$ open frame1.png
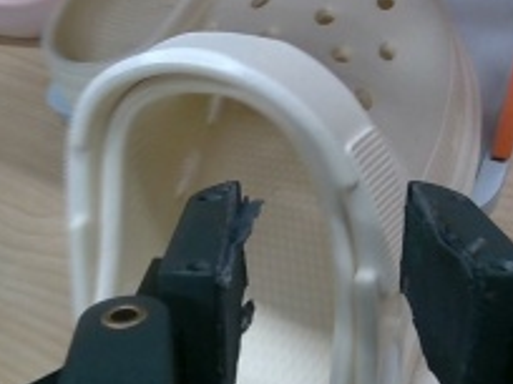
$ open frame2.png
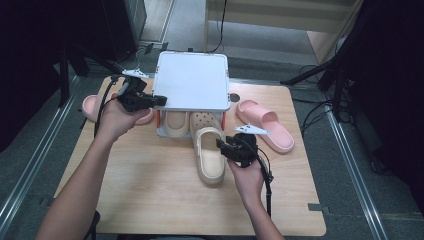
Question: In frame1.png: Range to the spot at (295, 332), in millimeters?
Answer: Roughly 181 millimetres.

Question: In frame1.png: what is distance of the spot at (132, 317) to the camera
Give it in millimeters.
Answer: Approximately 72 millimetres.

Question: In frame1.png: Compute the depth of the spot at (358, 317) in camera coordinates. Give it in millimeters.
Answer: Depth: 112 millimetres.

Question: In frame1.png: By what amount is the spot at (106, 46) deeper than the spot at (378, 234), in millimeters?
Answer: Just about 151 millimetres.

